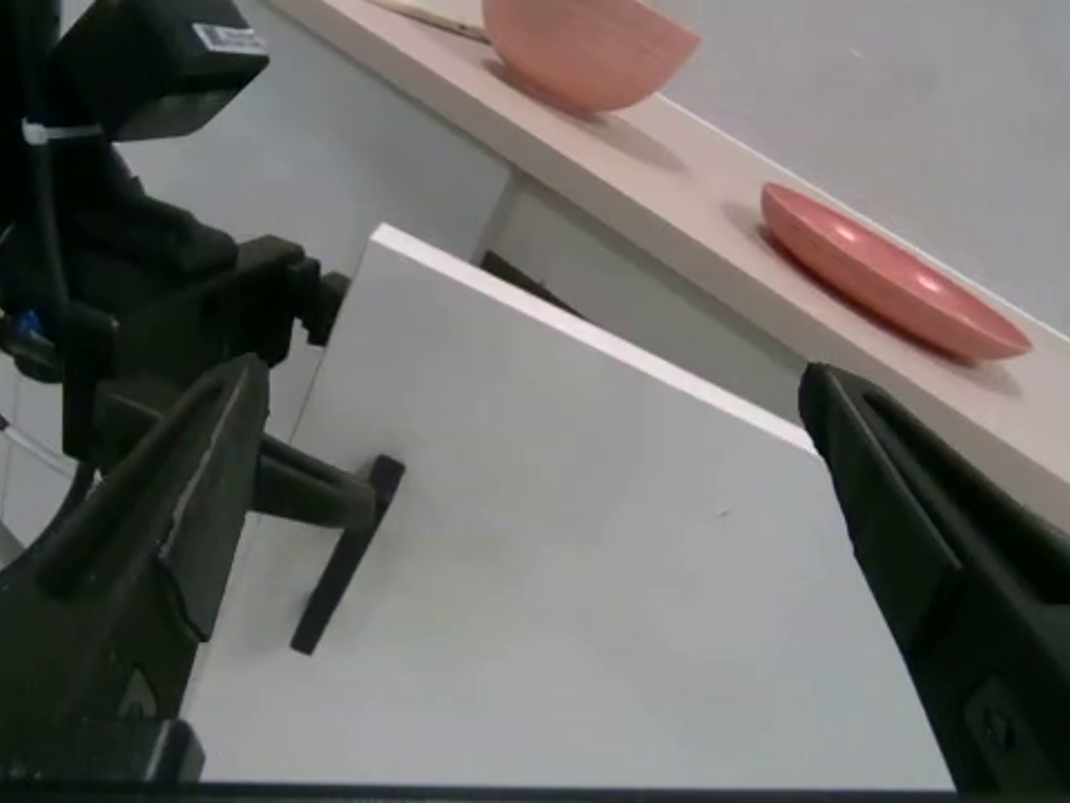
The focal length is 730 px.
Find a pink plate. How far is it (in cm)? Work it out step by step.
Position in the image: (841, 253)
Edges: (763, 206), (1013, 356)
Size in pixels = √((1013 - 763)² + (356 - 206)²) = 292 px
Real size ≈ 16.1 cm
Distance = focal length × real size / size in pixels = 730 × 16.1 / 292 = 40.3 cm
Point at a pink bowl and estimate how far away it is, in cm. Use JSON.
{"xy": [594, 52], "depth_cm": 42.8}
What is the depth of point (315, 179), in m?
0.467
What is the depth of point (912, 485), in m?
0.092
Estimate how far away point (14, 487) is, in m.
0.788
